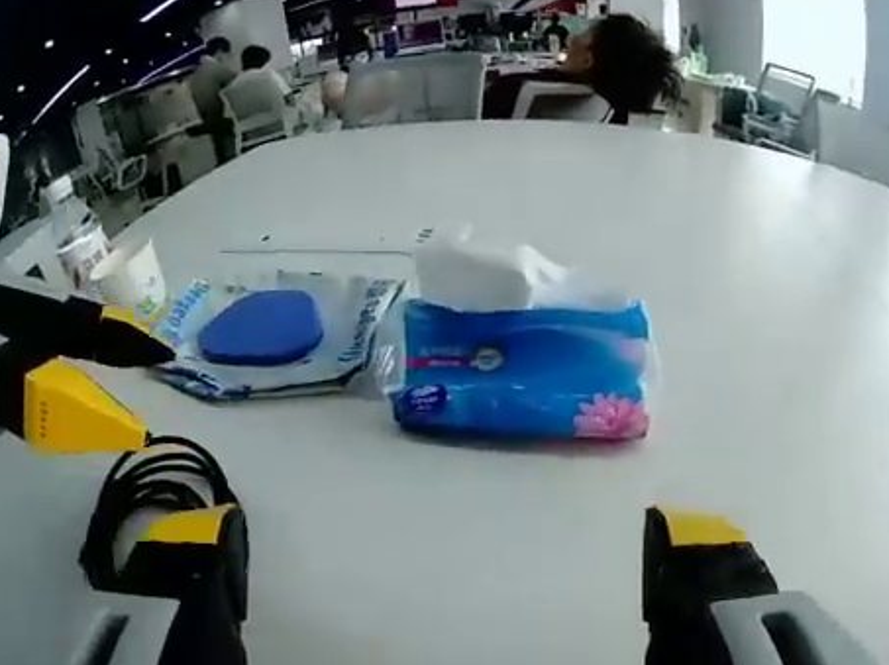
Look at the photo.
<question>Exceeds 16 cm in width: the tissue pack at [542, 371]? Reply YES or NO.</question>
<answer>NO</answer>
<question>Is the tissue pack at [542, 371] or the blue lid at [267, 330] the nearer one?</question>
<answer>the tissue pack</answer>
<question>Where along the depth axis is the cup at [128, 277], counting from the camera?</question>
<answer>28.8 cm</answer>
